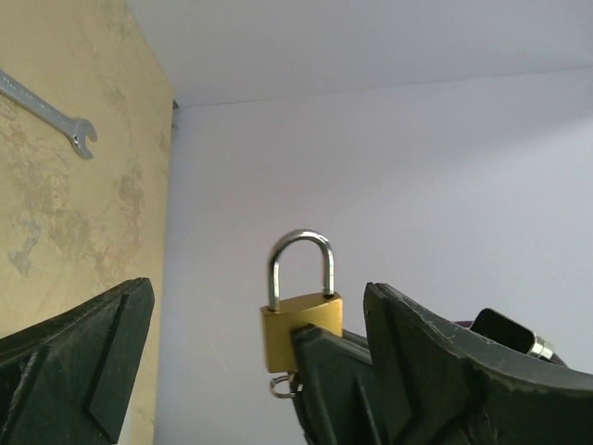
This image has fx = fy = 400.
Query: Checking: how far is pixel [370, 400] from my camera right now? Answer in mm. Roughly is fine. Reply in plain English.
Result: 193 millimetres.
Query: Compute the depth of pixel [322, 342] in camera coordinates. Answer in mm. Roughly is fine. Reply in plain English.
Result: I'd say 176 millimetres.
Query: Estimate, in the real 3D scene, the distance from pixel [511, 175] to pixel [298, 325]. Answer in mm. Roughly is fine. Reply in plain English.
Result: It's about 763 millimetres.
Query: Please tell me the depth of pixel [298, 325] as seen from the camera. Answer in mm. Roughly is fine. Reply in plain English.
Result: Estimated at 174 millimetres.
Query: Pick the farther one: pixel [137, 301] or pixel [511, 175]. Reply in plain English.
Result: Pixel [511, 175] is more distant.
Query: Which is farther from the spot the photo was taken from, pixel [446, 101] or pixel [583, 318]? Reply in plain English.
Result: Pixel [446, 101] lies farther out.
Query: I'd like to know the distance between pixel [583, 318] and pixel [137, 301]. Answer in mm. Roughly is fine. Reply in plain English.
Result: About 800 millimetres apart.
